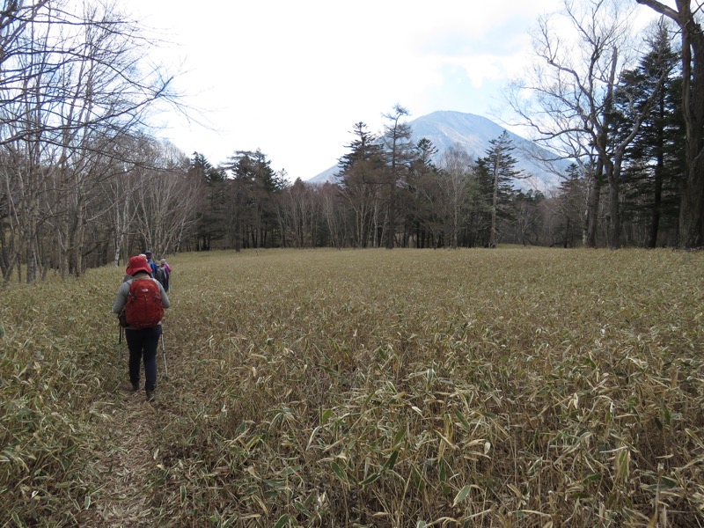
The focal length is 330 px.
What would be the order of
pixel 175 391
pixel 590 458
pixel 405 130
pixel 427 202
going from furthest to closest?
pixel 427 202
pixel 405 130
pixel 175 391
pixel 590 458

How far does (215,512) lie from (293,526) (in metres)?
0.63

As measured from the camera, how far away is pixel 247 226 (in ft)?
172

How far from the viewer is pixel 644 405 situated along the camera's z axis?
8.72ft

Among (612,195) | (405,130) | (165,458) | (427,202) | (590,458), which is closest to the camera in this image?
(590,458)

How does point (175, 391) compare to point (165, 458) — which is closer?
point (165, 458)

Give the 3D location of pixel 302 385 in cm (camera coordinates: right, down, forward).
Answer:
(-59, 144, 387)

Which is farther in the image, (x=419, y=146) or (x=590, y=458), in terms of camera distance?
(x=419, y=146)

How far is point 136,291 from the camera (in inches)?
177

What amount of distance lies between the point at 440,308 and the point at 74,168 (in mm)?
16434

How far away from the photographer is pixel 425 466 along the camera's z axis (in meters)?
2.26

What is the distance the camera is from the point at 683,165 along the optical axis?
2114 centimetres

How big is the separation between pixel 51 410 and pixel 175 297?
732 centimetres

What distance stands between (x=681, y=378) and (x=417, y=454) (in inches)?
101

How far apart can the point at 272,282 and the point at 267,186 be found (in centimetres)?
4247

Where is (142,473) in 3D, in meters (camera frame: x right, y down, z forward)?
(-1.93, 1.93, 3.02)

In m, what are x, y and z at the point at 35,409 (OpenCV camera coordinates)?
(-2.97, 1.37, 3.09)

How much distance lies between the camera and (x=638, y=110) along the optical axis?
22.7 metres

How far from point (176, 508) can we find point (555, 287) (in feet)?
26.4

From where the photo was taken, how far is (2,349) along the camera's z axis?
4203mm

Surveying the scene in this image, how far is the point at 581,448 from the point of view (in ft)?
7.16

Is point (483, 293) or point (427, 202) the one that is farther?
point (427, 202)

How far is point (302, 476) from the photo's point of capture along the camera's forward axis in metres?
2.60
